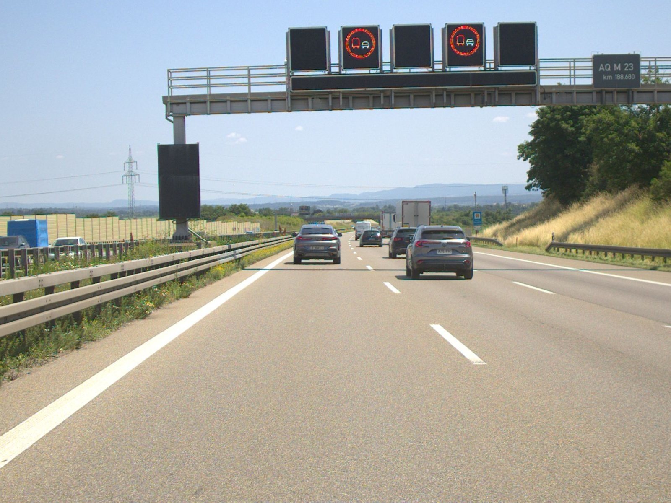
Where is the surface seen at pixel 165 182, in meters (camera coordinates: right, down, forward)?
(-6.18, -2.48, 52.03)

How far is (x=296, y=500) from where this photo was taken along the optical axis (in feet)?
25.8

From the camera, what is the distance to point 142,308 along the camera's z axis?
23.5m

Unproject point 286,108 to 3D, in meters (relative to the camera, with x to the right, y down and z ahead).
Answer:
(-1.81, -5.23, 53.01)

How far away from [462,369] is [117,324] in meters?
7.46

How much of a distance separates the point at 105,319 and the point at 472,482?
42.3 ft

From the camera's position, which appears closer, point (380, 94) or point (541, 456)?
point (541, 456)

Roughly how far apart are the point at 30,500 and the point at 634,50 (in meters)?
47.2

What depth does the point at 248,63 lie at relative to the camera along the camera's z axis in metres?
52.9

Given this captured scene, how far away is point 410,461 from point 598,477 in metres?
1.23

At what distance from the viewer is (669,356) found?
16746 millimetres

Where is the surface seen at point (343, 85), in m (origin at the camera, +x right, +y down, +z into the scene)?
(0.29, -6.01, 52.33)

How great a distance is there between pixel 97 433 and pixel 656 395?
525 centimetres

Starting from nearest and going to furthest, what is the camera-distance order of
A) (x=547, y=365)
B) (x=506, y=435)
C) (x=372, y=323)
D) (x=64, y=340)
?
(x=506, y=435) → (x=547, y=365) → (x=64, y=340) → (x=372, y=323)

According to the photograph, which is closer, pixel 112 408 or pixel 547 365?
pixel 112 408

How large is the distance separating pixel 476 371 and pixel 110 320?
25.2 feet

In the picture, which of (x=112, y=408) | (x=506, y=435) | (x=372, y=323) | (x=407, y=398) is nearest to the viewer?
(x=506, y=435)

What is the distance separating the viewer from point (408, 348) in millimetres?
17659

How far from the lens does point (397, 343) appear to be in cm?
1838

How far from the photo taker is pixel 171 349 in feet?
56.5

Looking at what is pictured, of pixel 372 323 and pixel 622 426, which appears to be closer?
pixel 622 426

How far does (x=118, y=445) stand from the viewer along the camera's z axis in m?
9.82

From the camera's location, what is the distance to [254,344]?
716 inches
